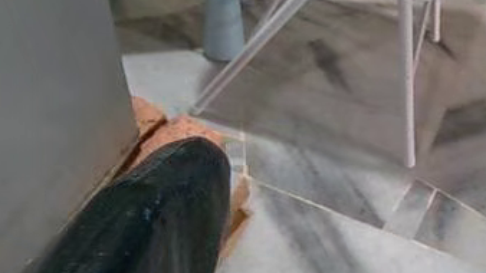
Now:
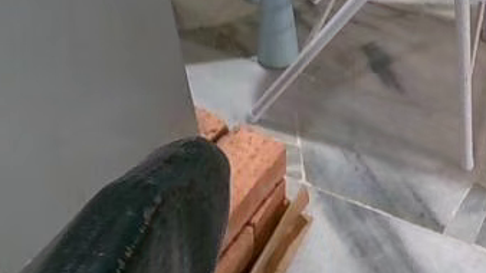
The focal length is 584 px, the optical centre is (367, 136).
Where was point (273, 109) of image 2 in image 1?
[217, 102]
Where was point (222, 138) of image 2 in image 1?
[159, 129]
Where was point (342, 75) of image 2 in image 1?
[289, 70]
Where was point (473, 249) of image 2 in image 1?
[412, 245]
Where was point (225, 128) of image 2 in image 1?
[163, 119]
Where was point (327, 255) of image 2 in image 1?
[266, 248]
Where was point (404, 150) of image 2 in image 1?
[347, 146]
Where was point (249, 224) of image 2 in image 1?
hidden
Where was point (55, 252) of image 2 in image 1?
on the gripper
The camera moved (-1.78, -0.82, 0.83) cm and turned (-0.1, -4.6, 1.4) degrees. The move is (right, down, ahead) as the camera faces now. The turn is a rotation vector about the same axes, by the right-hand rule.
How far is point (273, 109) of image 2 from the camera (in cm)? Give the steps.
Match in image 1: (217, 102)
Lens distortion: small
Corrected for the turn = (217, 102) rotated by (0.1, 4.6, -1.4) degrees = (265, 105)
Disparity in x = 265 - 273 = -8 px, too small to triangulate
Estimated depth ≈ 115.0 cm
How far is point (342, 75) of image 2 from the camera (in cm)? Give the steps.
Match in image 1: (289, 70)
Lens distortion: small
Corrected for the turn = (289, 70) rotated by (0.1, 4.6, -1.4) degrees = (335, 71)
Disparity in x = 335 - 342 = -7 px, too small to triangulate
Estimated depth ≈ 123.5 cm
